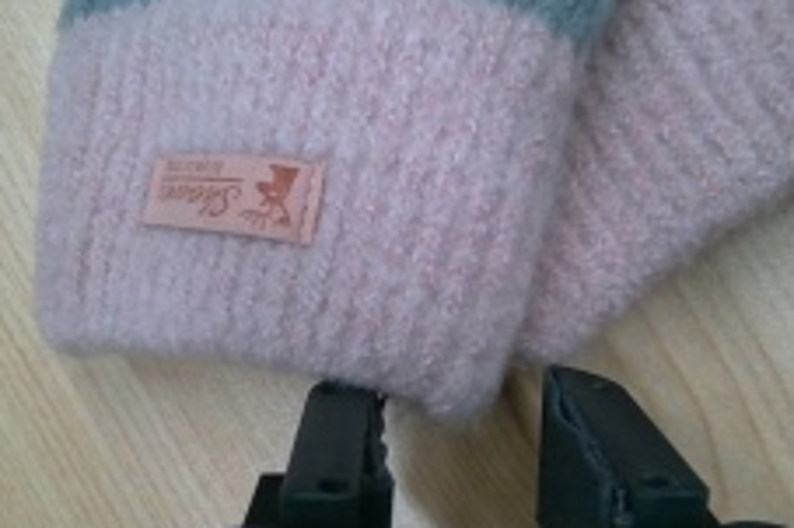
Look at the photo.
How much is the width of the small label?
1.1 centimeters
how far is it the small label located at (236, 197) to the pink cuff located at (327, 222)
1.4 centimeters
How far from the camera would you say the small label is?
10.6 centimeters
